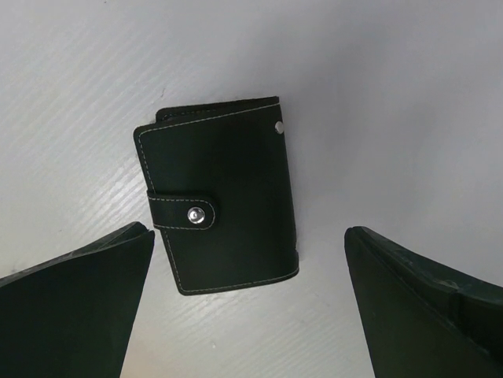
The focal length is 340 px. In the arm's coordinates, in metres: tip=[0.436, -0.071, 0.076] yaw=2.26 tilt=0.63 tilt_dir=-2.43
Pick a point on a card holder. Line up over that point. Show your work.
Card holder: pixel (218, 189)
Where the gripper would land: (249, 199)
Offset right in the picture ≈ -0.018 m
Offset up in the picture ≈ 0.005 m
Picture right, in the arm's axes = (cos(yaw), sin(yaw)) = (cos(2.26), sin(2.26)) = (-0.636, 0.772)
Picture up, in the arm's axes = (-sin(yaw), cos(yaw)) = (-0.772, -0.636)
Move = offset right × picture right + offset up × picture up = -0.018 × (-0.636, 0.772) + 0.005 × (-0.772, -0.636) = (0.008, -0.017) m
Goal = tip + move = (0.436, -0.071) + (0.008, -0.017) = (0.444, -0.088) m
Distance to move = √(0.008² + (-0.017)²) = 0.019 m
Lined up before moving (within 0.02 m)? 0.019 < 0.02, so yes
